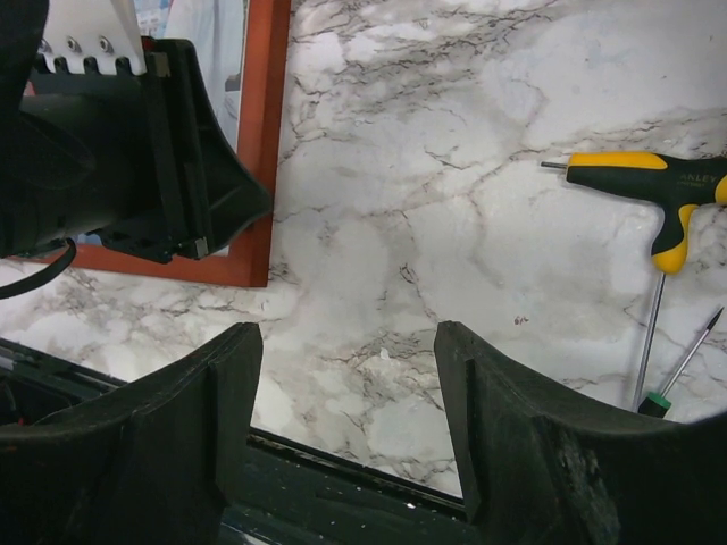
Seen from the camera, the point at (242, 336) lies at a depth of 12.9 cm.
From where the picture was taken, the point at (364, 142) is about 28.2 cm away.
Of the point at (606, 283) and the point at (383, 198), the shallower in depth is the point at (606, 283).
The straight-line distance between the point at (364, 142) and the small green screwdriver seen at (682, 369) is 21.2 cm.
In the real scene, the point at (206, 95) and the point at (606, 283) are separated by 21.5 cm, point to point.
